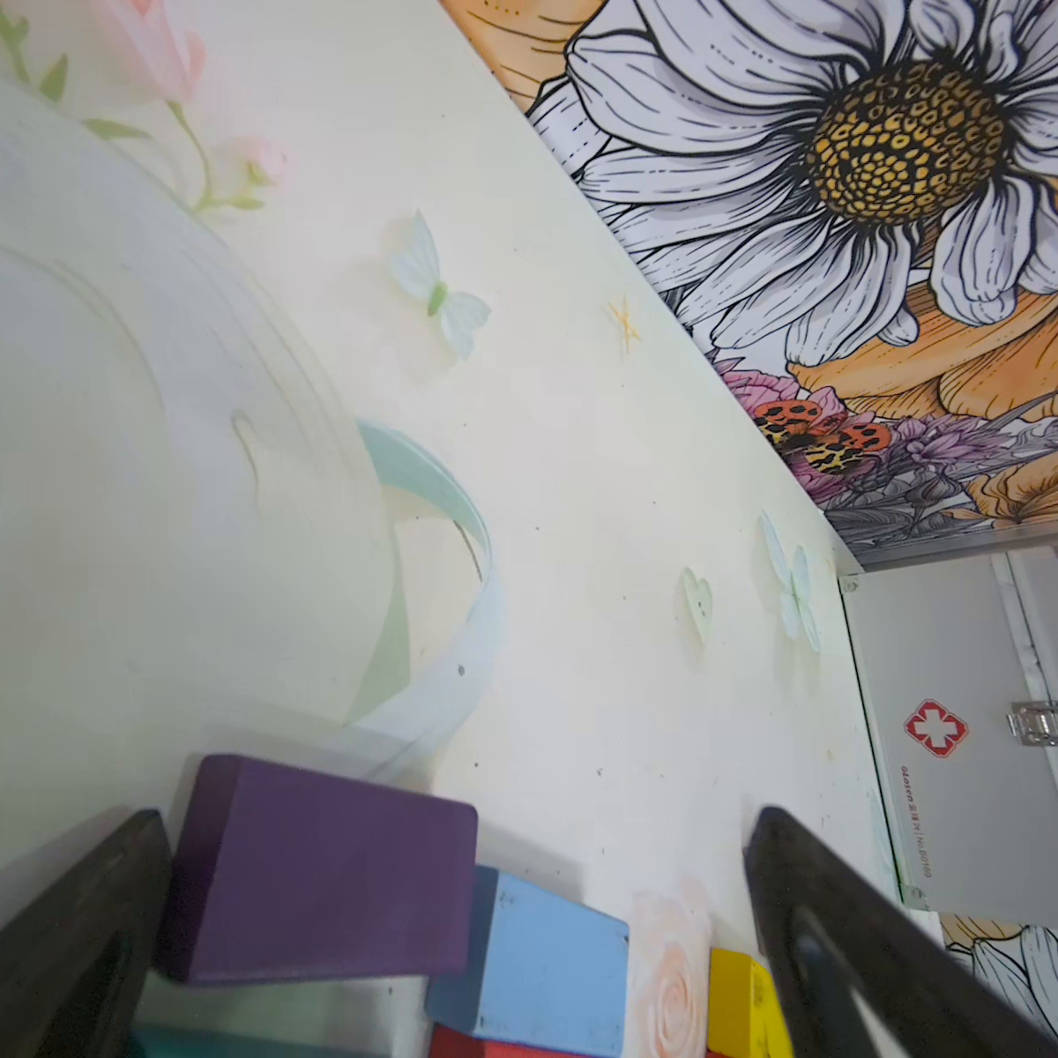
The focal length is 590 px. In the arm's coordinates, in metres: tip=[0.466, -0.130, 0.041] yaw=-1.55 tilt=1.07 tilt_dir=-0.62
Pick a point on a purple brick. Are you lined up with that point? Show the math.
Purple brick: pixel (314, 872)
Going straight down, the gripper lands at: (374, 830)
Error right in the picture: about -0.013 m
Error up in the picture: about -0.004 m
Picture right, in the arm's axes = (cos(yaw), sin(yaw)) = (cos(-1.55), sin(-1.55)) = (0.021, -1.000)
Picture up, in the arm's axes = (-sin(yaw), cos(yaw)) = (1.000, 0.021)
Move = error right * picture right + error up * picture up = -0.013 * (0.021, -1.000) + (-0.004) * (1.000, 0.021) = (-0.004, 0.013) m
Goal = tip + move = (0.466, -0.130) + (-0.004, 0.013) = (0.462, -0.117) m
Distance to move = sqrt((-0.004)^2 + 0.013^2) = 0.014 m
Lined up (within 0.02 m)? 0.014 < 0.02, so yes
